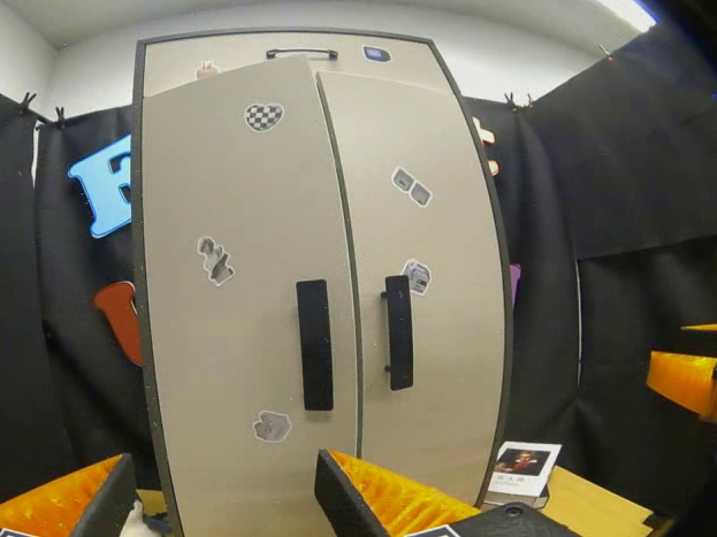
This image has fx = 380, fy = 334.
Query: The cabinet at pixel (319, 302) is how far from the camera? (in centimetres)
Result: 39.5 centimetres
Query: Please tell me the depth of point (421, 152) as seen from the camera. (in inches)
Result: 18.9 inches
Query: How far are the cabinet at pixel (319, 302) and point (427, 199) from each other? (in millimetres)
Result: 212 millimetres
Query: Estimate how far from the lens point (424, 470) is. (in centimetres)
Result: 43.6 centimetres
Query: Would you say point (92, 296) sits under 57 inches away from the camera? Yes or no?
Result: Yes
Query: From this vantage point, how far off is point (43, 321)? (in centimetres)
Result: 75.8 centimetres
